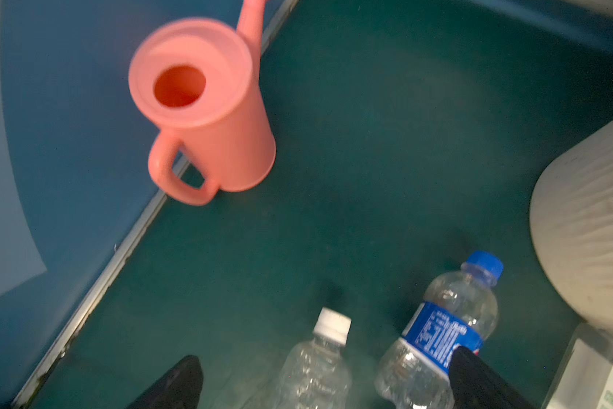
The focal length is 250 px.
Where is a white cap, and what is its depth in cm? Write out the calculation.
Position in the image: (332, 326)
Opposite edges: (318, 319), (348, 332)
Apparent size = sqrt((348 - 318)^2 + (332 - 319)^2) = 33 px
True size ≈ 3.0 cm
Depth = focal length * true size / apparent size = 250 * 3.0 / 33 = 22.7 cm
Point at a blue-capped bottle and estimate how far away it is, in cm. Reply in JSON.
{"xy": [456, 317], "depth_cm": 21.0}
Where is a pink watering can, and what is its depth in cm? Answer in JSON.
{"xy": [195, 63], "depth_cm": 19.2}
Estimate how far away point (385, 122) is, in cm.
31.8
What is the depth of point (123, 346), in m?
0.250
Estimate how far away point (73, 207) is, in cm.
23.6
